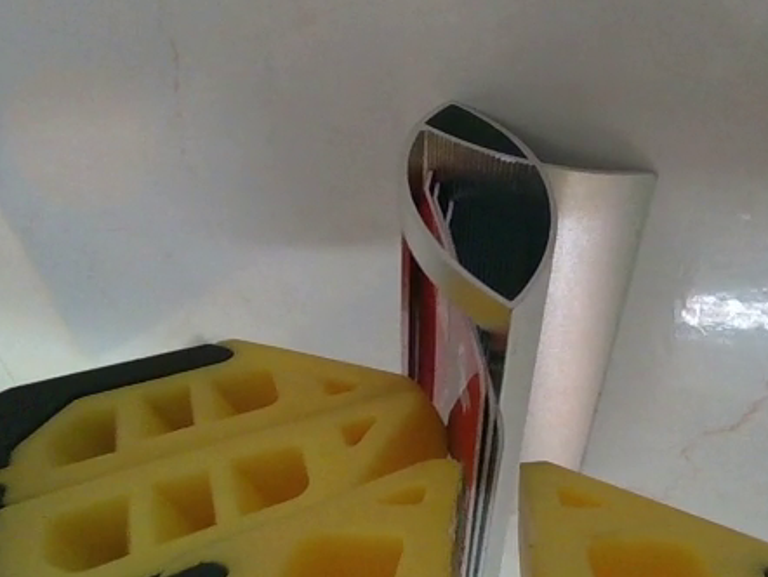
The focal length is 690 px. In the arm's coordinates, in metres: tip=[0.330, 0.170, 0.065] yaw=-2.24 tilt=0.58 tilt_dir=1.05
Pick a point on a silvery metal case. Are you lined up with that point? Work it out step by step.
Silvery metal case: pixel (515, 280)
Where the gripper would land: (640, 305)
Gap right in the image ≈ -0.009 m
Gap up in the image ≈ 0.021 m
Image right, in the arm's axes = (cos(yaw), sin(yaw)) = (cos(-2.24), sin(-2.24)) = (-0.620, -0.784)
Image up, in the arm's axes = (-sin(yaw), cos(yaw)) = (0.784, -0.620)
Move = gap right * image right + gap up * image up = -0.009 * (-0.620, -0.784) + 0.021 * (0.784, -0.620) = (0.022, -0.006) m
Goal = tip + move = (0.330, 0.170) + (0.022, -0.006) = (0.352, 0.164) m
Distance to move = sqrt(0.022^2 + (-0.006)^2) = 0.023 m
Lined up (within 0.02 m)? 0.023 >= 0.02, so no
